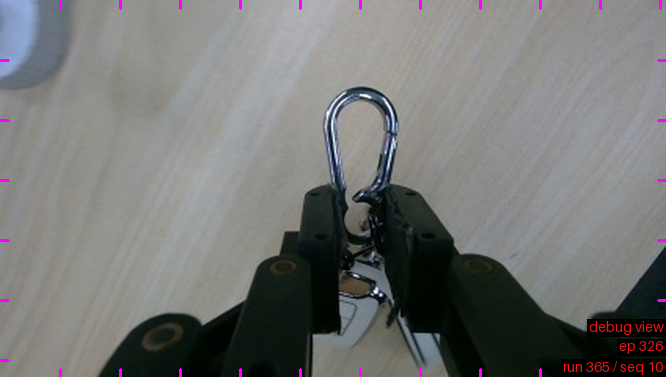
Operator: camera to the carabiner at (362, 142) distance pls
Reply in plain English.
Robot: The camera is 16.2 centimetres from the carabiner at (362, 142).
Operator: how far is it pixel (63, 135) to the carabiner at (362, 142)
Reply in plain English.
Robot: About 14.8 centimetres.
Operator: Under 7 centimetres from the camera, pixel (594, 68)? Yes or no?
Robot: No
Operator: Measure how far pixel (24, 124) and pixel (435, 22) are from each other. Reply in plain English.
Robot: About 20.5 centimetres, straight-line.
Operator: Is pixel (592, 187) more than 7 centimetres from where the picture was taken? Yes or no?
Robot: Yes
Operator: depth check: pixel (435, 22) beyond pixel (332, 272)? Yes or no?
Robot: Yes
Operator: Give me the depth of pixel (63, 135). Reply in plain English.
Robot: 16.8 centimetres or so.
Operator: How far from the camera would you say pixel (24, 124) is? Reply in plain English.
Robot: 16.8 centimetres.
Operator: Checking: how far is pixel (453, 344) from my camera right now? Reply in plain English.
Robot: I'd say 6.6 centimetres.
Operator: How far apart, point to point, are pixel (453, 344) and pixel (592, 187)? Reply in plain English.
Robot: My estimate is 14.1 centimetres.
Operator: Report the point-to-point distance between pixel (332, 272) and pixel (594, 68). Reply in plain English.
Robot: Somewhere around 15.9 centimetres.
